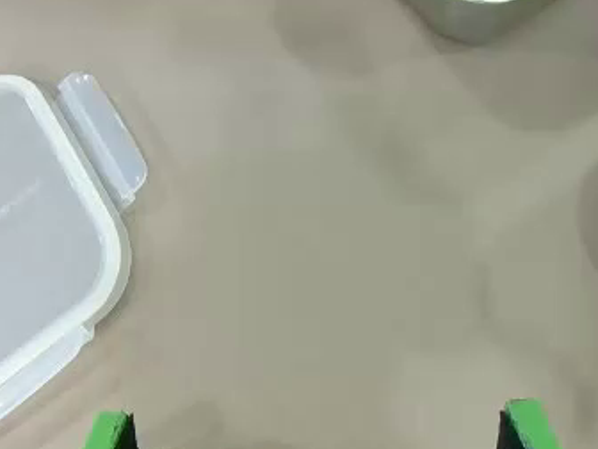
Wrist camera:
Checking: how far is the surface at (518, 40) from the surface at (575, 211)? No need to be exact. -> ~8 centimetres.
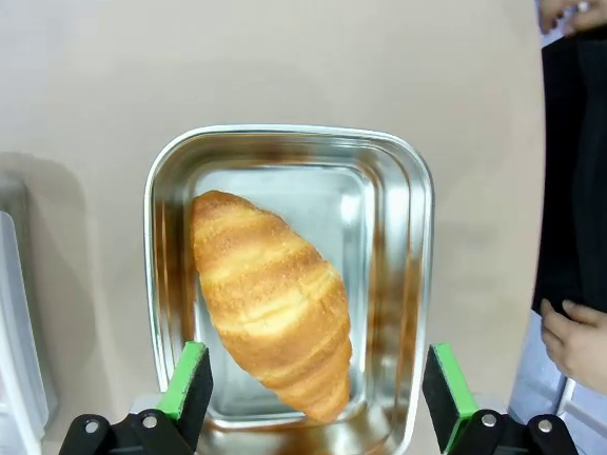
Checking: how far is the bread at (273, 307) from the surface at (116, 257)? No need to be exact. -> ~10 centimetres.
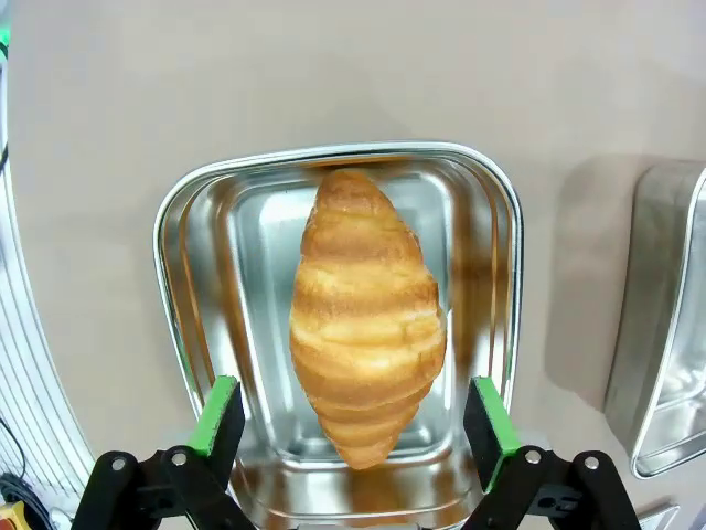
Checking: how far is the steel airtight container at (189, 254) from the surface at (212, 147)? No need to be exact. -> ~6 centimetres.
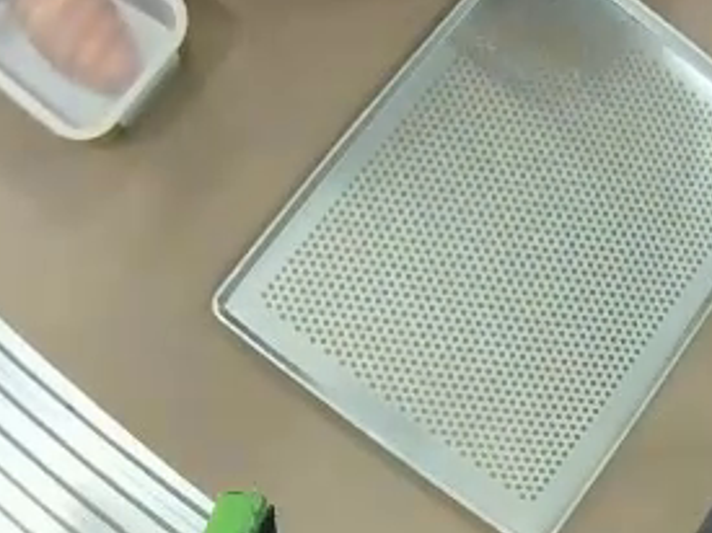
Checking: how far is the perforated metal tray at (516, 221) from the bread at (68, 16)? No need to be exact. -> ~39 centimetres.
